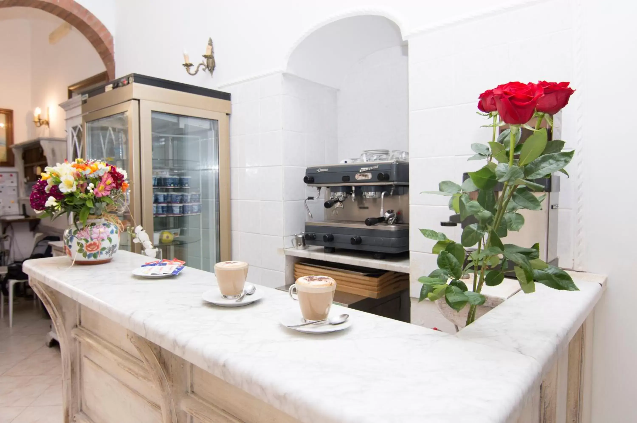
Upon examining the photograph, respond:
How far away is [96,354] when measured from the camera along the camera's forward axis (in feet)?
5.23

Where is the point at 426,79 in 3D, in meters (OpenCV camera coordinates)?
(0.58, -0.71, 2.26)

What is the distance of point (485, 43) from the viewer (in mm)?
2053

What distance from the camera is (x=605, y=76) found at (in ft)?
5.74

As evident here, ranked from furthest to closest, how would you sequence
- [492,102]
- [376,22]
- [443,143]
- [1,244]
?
[1,244] > [376,22] > [443,143] > [492,102]

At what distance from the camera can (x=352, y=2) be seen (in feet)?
8.32

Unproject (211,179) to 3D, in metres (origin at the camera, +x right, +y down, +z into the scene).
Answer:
(-0.84, -0.26, 3.31)

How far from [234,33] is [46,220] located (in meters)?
4.82

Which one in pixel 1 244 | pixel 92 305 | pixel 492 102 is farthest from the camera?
pixel 1 244

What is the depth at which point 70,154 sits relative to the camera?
4.20 meters

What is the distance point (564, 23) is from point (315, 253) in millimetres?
1852

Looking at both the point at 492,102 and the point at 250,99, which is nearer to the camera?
the point at 492,102

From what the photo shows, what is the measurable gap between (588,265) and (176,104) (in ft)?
8.67

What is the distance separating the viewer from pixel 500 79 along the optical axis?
79.6 inches

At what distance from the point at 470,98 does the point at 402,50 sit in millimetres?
1104

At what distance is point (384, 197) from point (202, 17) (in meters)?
2.12

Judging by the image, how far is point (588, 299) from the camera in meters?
1.26

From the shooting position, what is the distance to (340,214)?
9.78 ft

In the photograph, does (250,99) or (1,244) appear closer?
(250,99)

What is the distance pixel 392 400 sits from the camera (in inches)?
23.7

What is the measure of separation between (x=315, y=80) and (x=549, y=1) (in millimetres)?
1670

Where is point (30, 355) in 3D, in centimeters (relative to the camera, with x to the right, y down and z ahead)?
(-247, 123, 359)

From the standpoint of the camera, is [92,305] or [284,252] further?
[284,252]
